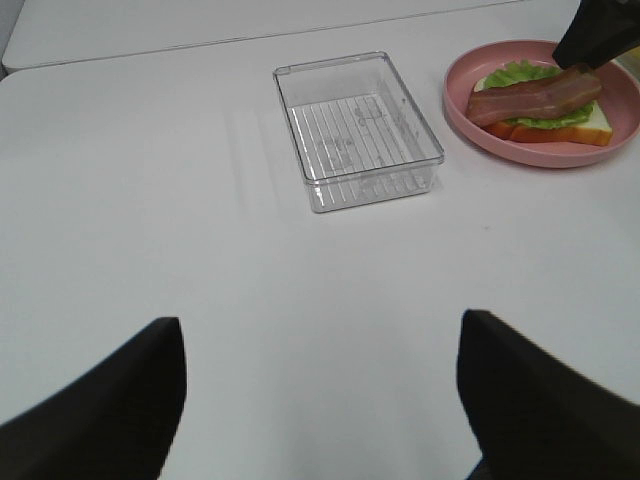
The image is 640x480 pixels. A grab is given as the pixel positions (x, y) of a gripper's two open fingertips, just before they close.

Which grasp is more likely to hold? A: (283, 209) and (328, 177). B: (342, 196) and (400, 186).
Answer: A

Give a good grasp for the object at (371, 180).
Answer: [[280, 165], [312, 155]]

